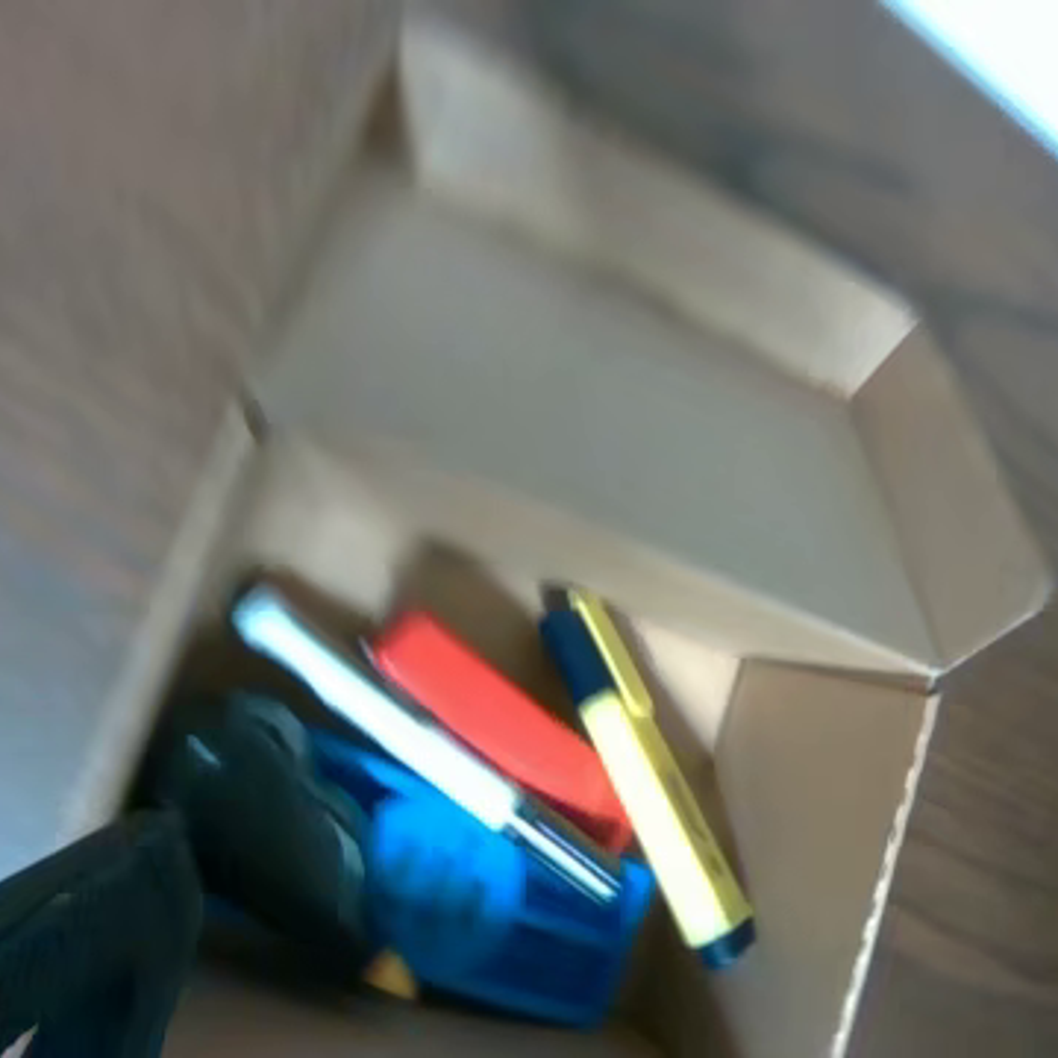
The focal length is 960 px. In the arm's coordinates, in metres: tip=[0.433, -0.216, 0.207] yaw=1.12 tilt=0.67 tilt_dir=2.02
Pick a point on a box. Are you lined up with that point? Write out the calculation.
Box: at (592, 392)
Where the gripper would land if it went straight down: (318, 679)
Offset right in the image: about 0.068 m
Offset up in the image: about 0.082 m
Image right, in the arm's axes = (cos(yaw), sin(yaw)) = (cos(1.12), sin(1.12)) = (0.436, 0.900)
Image up, in the arm's axes = (-sin(yaw), cos(yaw)) = (-0.900, 0.436)
Move = offset right * image right + offset up * image up = 0.068 * (0.436, 0.900) + 0.082 * (-0.900, 0.436) = (-0.044, 0.097) m
New position = tip + move = (0.433, -0.216) + (-0.044, 0.097) = (0.389, -0.119) m
Distance to move = sqrt((-0.044)^2 + 0.097^2) = 0.107 m
Lined up (within 0.02 m)? 0.107 >= 0.02, so no
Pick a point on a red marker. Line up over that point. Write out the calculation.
Red marker: at (427, 662)
Where the gripper would land if it went straight down: (318, 679)
Offset right in the image: about 0.027 m
Offset up in the image: about 0.005 m
Image right, in the arm's axes = (cos(yaw), sin(yaw)) = (cos(1.12), sin(1.12)) = (0.436, 0.900)
Image up, in the arm's axes = (-sin(yaw), cos(yaw)) = (-0.900, 0.436)
Move = offset right * image right + offset up * image up = 0.027 * (0.436, 0.900) + 0.005 * (-0.900, 0.436) = (0.007, 0.026) m
New position = tip + move = (0.433, -0.216) + (0.007, 0.026) = (0.440, -0.190) m
Distance to move = sqrt(0.007^2 + 0.026^2) = 0.027 m
Lined up to begin with (within 0.02 m)? 0.027 >= 0.02, so no
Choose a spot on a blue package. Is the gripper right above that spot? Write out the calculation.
Blue package: at (498, 936)
Where the gripper would land if it went straight down: (318, 679)
Offset right in the image: about 0.053 m
Offset up in the image: about -0.077 m
Image right, in the arm's axes = (cos(yaw), sin(yaw)) = (cos(1.12), sin(1.12)) = (0.436, 0.900)
Image up, in the arm's axes = (-sin(yaw), cos(yaw)) = (-0.900, 0.436)
Move = offset right * image right + offset up * image up = 0.053 * (0.436, 0.900) + (-0.077) * (-0.900, 0.436) = (0.092, 0.014) m
New position = tip + move = (0.433, -0.216) + (0.092, 0.014) = (0.525, -0.202) m
Distance to move = sqrt(0.092^2 + 0.014^2) = 0.093 m
Lined up (within 0.02 m)? 0.093 >= 0.02, so no
